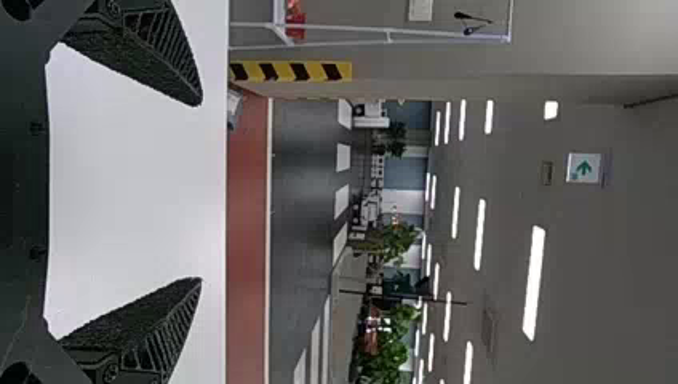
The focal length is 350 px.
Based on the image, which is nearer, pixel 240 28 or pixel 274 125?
pixel 240 28

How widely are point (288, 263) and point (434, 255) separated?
662.1 cm

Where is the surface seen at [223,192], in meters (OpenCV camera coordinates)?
(-0.173, 0.003, 0.516)

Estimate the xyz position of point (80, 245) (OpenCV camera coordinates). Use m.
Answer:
(-0.215, 0.046, 0.286)

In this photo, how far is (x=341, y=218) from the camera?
740.5 cm

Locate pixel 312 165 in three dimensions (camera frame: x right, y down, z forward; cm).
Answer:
(-36.3, -34.1, 475.0)

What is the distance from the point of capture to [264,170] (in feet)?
9.887

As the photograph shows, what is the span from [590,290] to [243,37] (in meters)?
3.185

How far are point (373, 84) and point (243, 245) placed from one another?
1.561m

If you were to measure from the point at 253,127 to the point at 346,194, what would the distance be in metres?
5.345

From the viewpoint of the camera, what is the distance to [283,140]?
3485 mm

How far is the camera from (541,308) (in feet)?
11.832

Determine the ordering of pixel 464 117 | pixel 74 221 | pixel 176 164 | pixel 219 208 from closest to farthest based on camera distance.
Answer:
pixel 74 221, pixel 176 164, pixel 219 208, pixel 464 117

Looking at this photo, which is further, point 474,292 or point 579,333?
point 474,292

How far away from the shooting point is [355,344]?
416.22 inches

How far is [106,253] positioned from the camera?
12.32 inches

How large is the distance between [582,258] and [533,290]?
1021 millimetres

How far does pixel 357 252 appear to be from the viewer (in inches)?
345.78

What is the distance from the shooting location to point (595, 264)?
272.5 centimetres

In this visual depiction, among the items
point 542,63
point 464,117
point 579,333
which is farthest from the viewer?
point 464,117

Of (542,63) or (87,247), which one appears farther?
(542,63)

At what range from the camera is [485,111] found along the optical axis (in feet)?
20.639

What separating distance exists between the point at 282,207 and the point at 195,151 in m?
3.158
